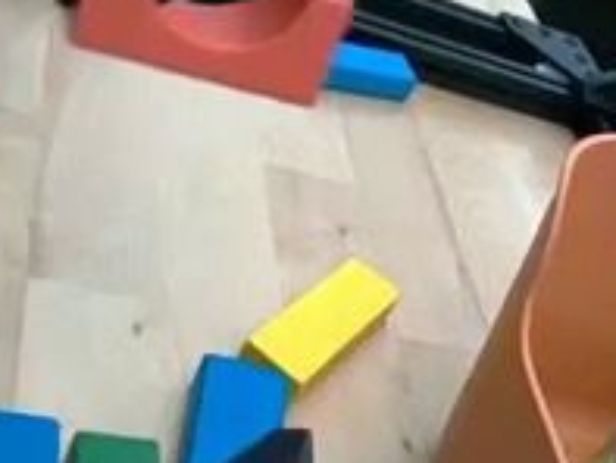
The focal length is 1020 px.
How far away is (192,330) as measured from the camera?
13.65 inches

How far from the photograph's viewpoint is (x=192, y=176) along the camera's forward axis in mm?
413

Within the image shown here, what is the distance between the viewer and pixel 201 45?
0.238m

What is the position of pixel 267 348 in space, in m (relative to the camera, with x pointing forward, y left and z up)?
(0.334, 0.013, -0.039)

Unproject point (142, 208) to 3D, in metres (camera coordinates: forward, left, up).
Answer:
(0.385, 0.062, 0.008)

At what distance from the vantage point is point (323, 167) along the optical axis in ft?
1.487

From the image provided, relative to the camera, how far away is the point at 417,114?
0.525 metres

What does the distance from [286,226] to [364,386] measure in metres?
0.083

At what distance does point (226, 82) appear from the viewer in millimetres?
245

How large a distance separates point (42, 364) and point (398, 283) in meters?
0.155

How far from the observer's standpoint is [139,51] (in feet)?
0.782

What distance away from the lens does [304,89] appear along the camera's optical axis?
0.248 metres

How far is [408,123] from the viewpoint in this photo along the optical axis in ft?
1.685

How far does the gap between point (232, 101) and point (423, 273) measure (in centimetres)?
11.9

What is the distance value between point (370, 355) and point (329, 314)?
0.081ft

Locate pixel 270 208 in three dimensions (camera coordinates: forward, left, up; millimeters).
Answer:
(417, 15, 9)
